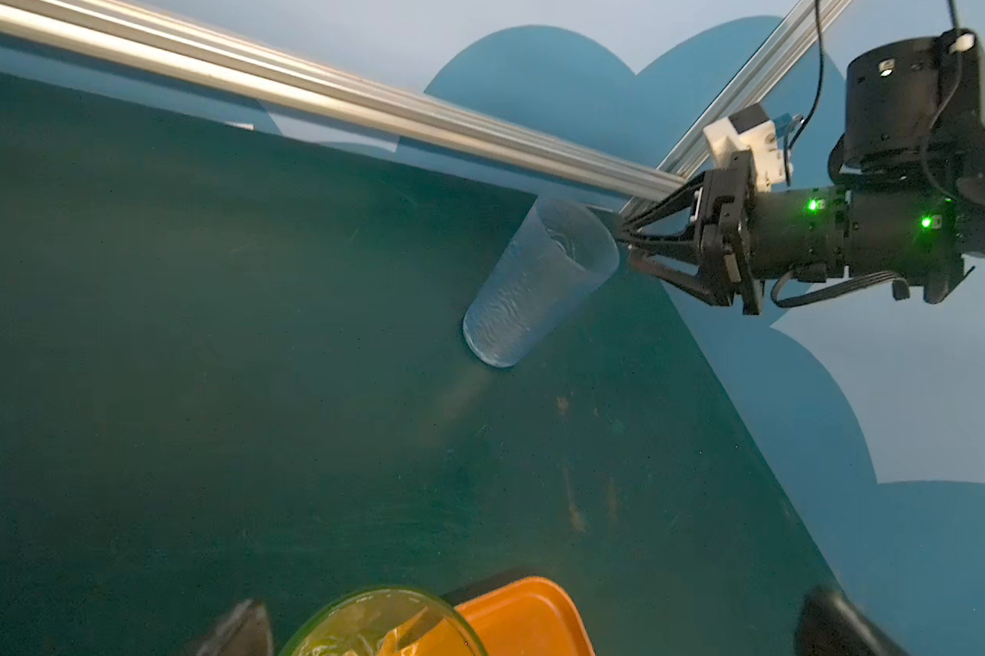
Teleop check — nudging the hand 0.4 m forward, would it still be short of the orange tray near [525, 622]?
no

